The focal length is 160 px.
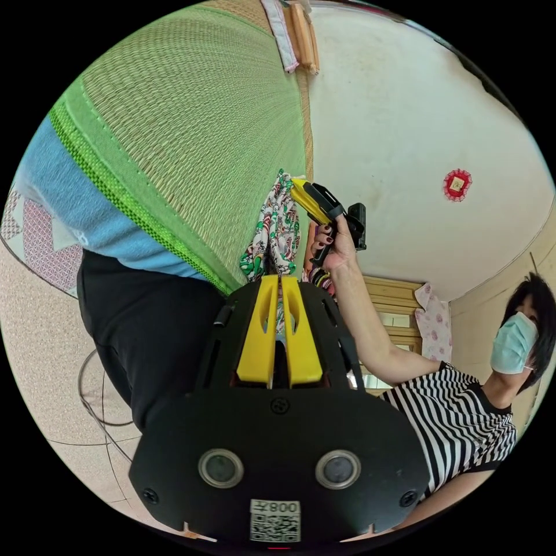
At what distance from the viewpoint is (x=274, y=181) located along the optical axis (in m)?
0.416

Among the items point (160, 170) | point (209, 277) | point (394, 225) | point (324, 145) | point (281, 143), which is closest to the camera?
point (160, 170)

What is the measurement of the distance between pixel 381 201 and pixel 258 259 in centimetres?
160.3

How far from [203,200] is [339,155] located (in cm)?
136.3

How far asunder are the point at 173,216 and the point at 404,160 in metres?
1.569

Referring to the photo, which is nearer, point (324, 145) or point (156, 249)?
point (156, 249)

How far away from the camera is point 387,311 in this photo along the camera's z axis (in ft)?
7.200

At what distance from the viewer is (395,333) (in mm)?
2055

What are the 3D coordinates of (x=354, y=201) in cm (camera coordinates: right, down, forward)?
(72.3, -77.5, 137.7)

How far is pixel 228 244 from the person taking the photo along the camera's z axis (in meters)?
0.229

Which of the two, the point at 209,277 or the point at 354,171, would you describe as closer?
the point at 209,277

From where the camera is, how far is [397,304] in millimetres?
2196

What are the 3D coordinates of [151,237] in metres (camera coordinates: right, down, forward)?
(-0.116, -0.039, 0.117)

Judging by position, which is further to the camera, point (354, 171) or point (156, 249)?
point (354, 171)

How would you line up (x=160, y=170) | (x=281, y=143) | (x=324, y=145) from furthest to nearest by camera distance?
1. (x=324, y=145)
2. (x=281, y=143)
3. (x=160, y=170)

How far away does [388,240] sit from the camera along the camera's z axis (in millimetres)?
1701

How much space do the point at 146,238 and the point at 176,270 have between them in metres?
0.067

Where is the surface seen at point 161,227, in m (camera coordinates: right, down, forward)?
(-0.103, -0.047, 0.116)

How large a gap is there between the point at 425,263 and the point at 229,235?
272.2cm

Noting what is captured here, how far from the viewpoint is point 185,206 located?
5.39 inches

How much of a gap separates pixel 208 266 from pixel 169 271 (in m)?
0.053

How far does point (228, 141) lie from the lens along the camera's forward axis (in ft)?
0.593

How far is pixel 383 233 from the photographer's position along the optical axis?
64.37 inches
